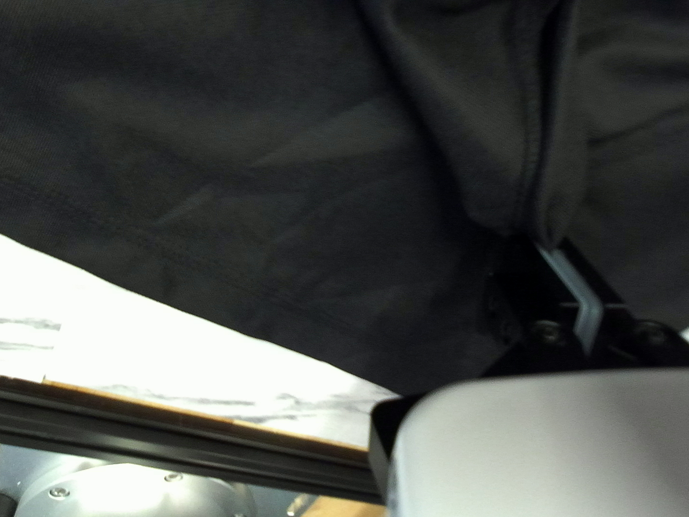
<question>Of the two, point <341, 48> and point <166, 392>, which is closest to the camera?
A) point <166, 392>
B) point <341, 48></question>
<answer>B)</answer>
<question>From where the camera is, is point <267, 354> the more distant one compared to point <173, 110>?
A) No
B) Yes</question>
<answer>B)</answer>
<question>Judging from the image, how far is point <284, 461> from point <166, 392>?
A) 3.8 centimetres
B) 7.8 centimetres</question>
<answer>B)</answer>
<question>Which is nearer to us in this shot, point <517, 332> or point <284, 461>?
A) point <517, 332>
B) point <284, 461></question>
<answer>A)</answer>
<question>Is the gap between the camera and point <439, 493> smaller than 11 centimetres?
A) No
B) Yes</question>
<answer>B)</answer>
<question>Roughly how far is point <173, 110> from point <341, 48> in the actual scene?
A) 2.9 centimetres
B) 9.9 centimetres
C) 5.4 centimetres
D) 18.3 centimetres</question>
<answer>C)</answer>
